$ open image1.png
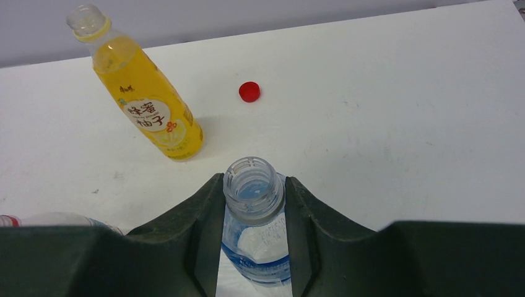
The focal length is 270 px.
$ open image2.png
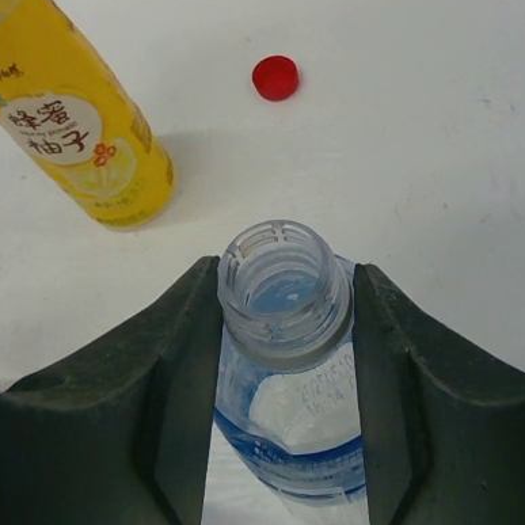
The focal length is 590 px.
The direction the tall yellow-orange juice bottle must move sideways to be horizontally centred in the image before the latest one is right.
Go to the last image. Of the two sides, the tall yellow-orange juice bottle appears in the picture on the left.
